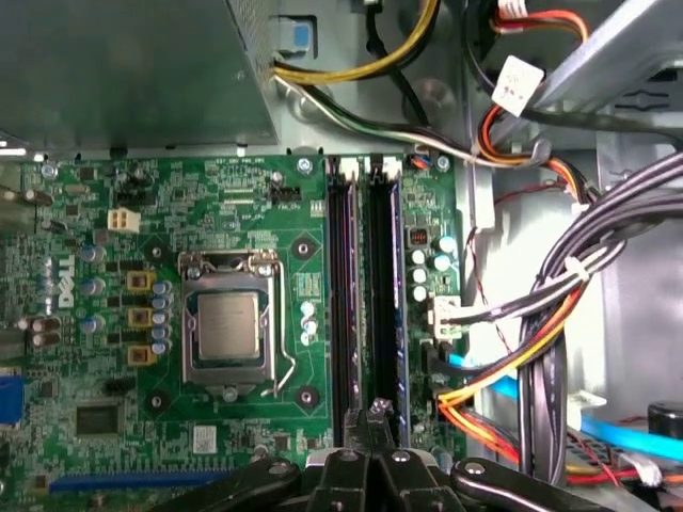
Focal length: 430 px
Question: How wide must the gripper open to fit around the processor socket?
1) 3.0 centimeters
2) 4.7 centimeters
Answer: 1) 3.0 centimeters

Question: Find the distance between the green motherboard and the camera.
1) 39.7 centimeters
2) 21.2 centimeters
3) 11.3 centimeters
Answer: 2) 21.2 centimeters

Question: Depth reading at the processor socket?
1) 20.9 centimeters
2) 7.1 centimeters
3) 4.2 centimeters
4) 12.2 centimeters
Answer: 1) 20.9 centimeters

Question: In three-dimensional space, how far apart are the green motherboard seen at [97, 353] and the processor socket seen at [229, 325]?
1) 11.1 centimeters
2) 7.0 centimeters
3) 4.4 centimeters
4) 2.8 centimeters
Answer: 2) 7.0 centimeters

